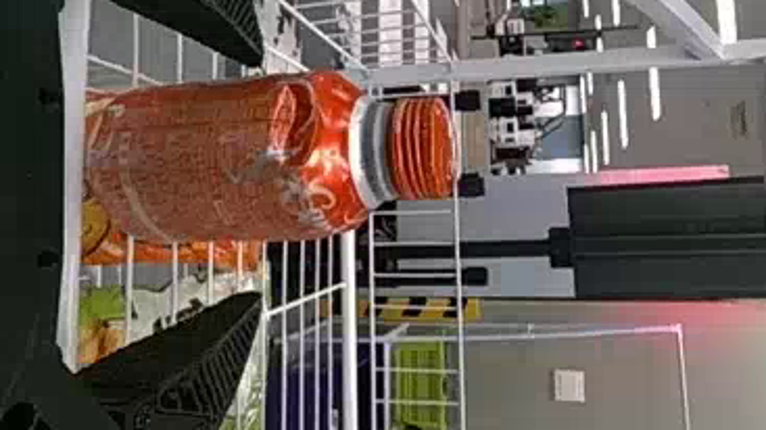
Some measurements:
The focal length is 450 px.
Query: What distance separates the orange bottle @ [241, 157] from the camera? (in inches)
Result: 5.9 inches.
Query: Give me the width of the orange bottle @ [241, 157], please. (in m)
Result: 0.058 metres.
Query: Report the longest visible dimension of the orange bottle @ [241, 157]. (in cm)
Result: 13.7 centimetres.
